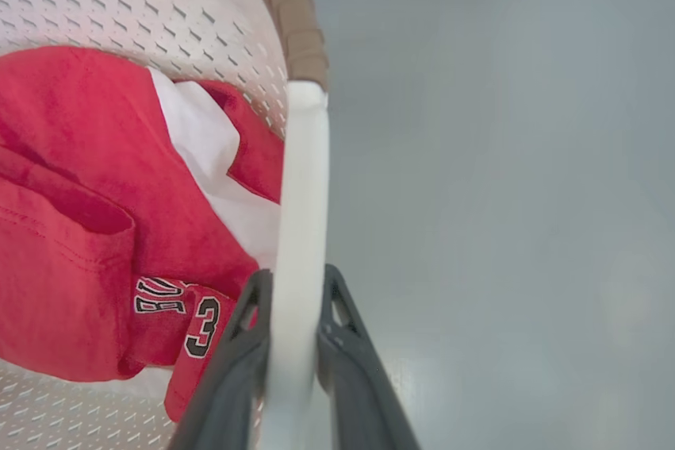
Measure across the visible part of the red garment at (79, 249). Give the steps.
Physical span ≈ 15.7 cm
Opposite edges: (46, 373), (130, 63)
Span in the image = √((130 − 46)² + (373 − 63)²) = 321 px
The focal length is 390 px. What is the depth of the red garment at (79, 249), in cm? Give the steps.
Depth = focal length × physical span ÷ span in the image = 390 × 15.7 ÷ 321 = 19.1 cm
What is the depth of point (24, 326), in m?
0.185
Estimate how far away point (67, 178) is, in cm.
18.6
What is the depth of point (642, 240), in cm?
20.0
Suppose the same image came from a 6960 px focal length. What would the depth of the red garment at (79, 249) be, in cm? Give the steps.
Depth = focal length × physical span ÷ span in the image = 6960 × 15.7 ÷ 321 = 340.4 cm
